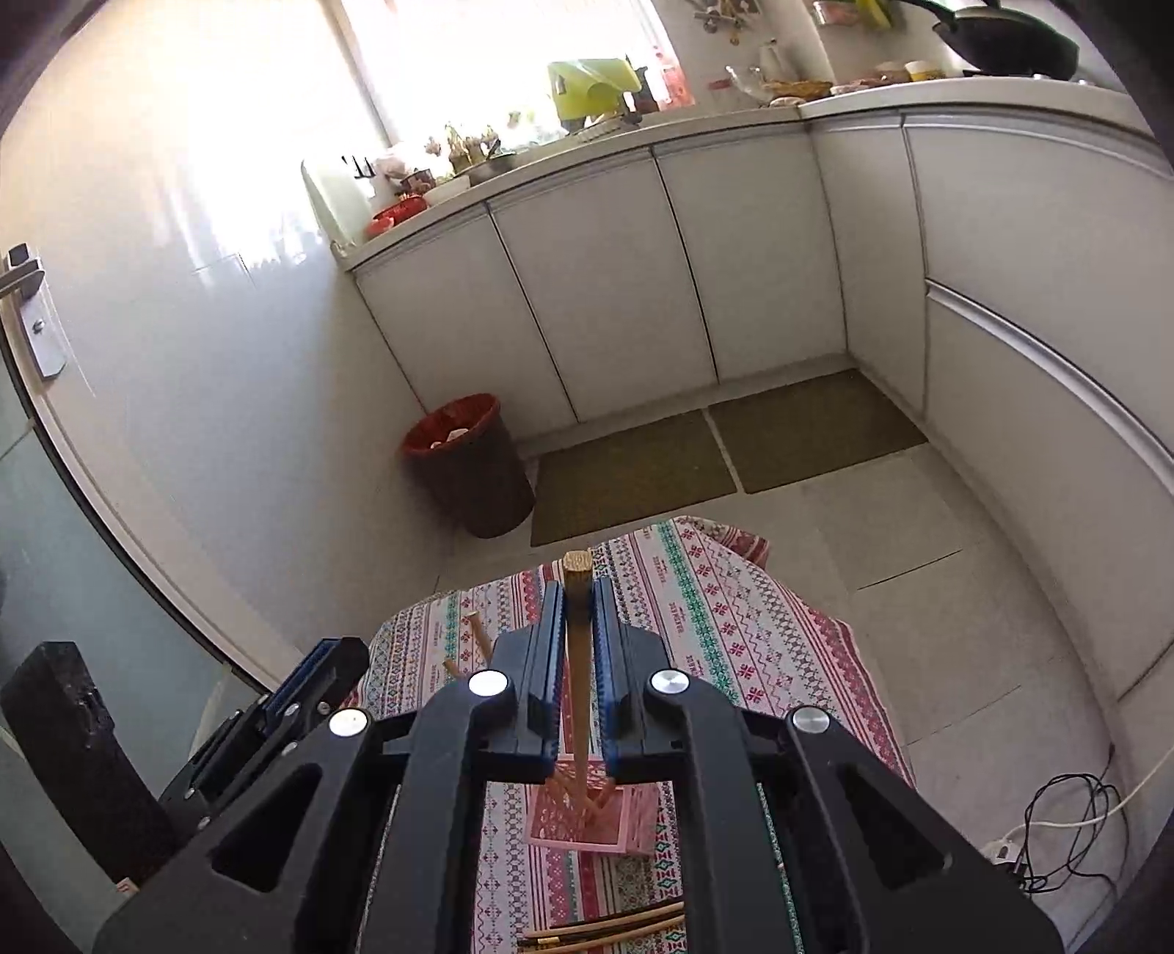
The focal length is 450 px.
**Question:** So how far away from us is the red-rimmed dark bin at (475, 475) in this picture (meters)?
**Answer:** 1.033 m

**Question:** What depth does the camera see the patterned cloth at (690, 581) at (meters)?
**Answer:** 0.510 m

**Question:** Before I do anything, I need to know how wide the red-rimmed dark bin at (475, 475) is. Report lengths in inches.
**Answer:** 9.3 in

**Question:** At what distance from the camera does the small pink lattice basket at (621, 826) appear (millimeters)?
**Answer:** 239 mm

